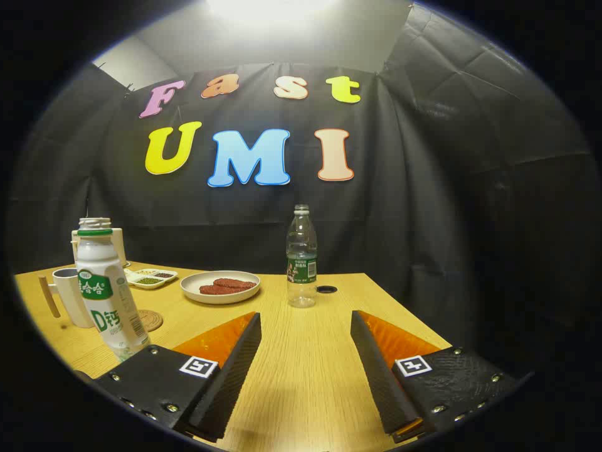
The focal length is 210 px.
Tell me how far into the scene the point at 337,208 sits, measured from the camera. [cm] approx. 86.1 centimetres
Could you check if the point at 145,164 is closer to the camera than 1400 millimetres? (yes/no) yes
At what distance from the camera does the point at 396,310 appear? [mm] approx. 334 millimetres
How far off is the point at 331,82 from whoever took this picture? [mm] approx. 878 millimetres
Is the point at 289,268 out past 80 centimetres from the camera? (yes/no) no
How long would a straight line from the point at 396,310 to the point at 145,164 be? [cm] approx. 128.8 centimetres
